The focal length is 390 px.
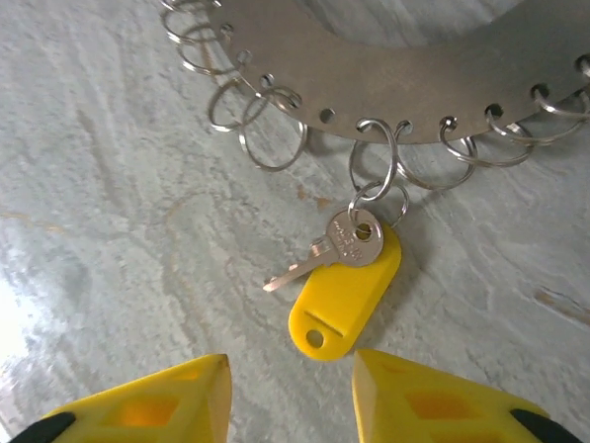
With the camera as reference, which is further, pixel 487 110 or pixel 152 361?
pixel 152 361

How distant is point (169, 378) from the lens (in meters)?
0.077

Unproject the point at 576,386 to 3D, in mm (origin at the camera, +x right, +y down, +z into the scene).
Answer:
(76, 44, 104)

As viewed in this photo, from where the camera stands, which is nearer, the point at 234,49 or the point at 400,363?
the point at 400,363

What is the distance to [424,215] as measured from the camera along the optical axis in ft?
0.374

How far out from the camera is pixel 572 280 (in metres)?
0.104

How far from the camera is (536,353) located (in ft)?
0.350

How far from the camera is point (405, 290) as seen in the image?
116mm

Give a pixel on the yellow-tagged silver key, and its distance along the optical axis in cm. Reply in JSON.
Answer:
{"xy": [342, 282], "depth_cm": 11.9}

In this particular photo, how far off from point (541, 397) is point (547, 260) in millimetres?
38

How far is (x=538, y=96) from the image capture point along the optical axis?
0.101 metres

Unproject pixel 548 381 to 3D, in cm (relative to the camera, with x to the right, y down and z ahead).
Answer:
(7.0, 4.4, 10.6)

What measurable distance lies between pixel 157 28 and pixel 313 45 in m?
0.060

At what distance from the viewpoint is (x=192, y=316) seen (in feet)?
0.453

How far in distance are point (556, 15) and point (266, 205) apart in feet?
0.313

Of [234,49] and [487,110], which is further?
[234,49]

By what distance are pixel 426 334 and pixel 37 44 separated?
0.183 m

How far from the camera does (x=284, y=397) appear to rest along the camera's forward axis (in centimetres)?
12.9
